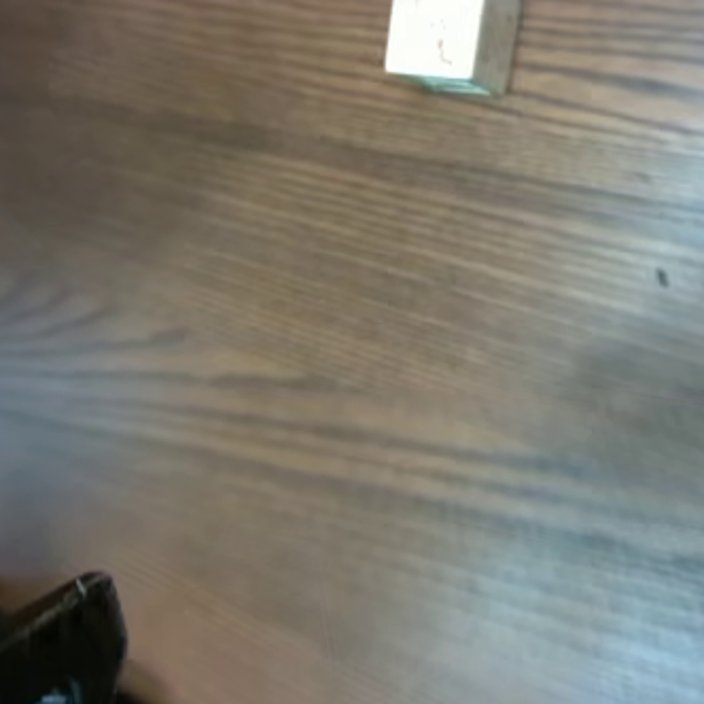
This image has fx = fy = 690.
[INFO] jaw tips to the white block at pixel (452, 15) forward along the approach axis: 15.0 cm
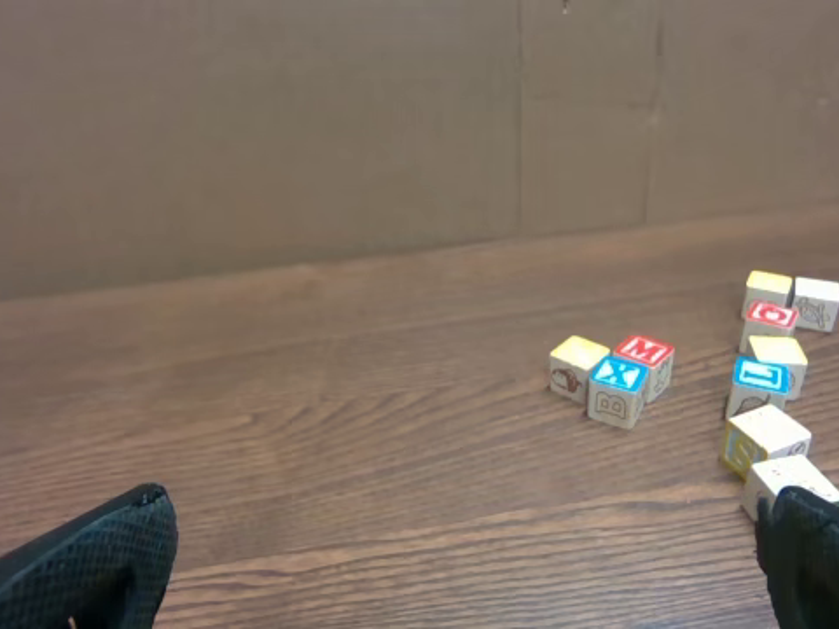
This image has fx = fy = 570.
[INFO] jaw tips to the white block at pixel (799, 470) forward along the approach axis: 14.6 cm
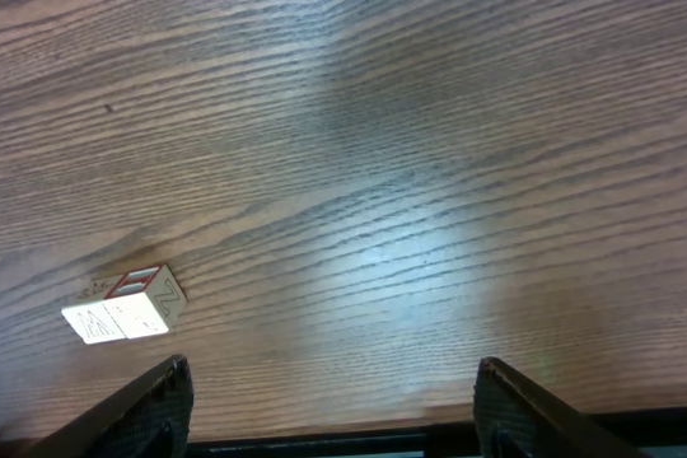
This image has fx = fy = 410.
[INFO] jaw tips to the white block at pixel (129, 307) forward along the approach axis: 12.4 cm
